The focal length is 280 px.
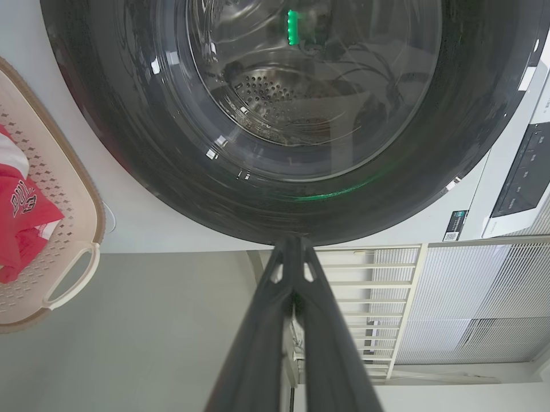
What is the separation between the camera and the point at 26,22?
13.97 inches

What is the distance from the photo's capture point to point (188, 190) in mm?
420

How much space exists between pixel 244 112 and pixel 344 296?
1.741m

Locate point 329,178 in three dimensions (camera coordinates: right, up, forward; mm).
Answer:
(85, 43, 430)

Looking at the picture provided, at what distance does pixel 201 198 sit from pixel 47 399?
0.506 m

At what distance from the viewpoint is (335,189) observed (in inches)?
16.90

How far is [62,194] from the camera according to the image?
447 millimetres

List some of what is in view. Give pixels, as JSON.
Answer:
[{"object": "drum", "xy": [281, 91]}]

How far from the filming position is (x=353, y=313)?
1965mm

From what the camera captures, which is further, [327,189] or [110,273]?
[110,273]

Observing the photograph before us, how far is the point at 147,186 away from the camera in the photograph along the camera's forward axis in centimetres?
40.9

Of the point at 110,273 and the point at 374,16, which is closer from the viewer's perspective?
the point at 374,16

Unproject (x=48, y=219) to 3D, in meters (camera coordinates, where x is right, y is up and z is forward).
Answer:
(-0.355, -0.021, 0.447)

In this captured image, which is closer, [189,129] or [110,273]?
[189,129]

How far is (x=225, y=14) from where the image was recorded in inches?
13.24

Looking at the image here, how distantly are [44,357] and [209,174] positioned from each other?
1.560ft

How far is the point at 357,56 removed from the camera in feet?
1.146

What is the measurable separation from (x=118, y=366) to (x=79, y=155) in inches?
22.83
